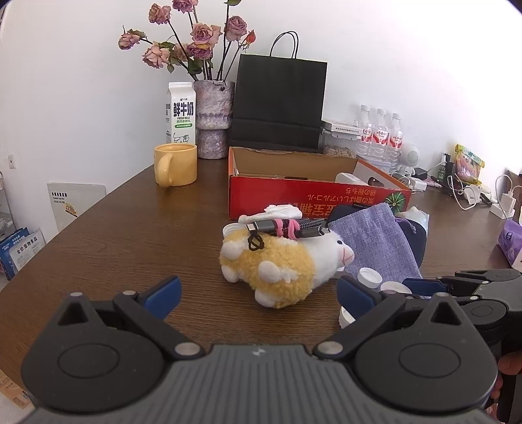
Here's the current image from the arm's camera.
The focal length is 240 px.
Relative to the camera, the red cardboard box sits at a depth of 34.7 cm.
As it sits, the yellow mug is 7.7 cm tall.
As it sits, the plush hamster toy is 5.9 cm tall.
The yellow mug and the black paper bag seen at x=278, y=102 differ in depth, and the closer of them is the yellow mug.
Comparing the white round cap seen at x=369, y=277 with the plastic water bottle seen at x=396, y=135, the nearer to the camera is the white round cap.
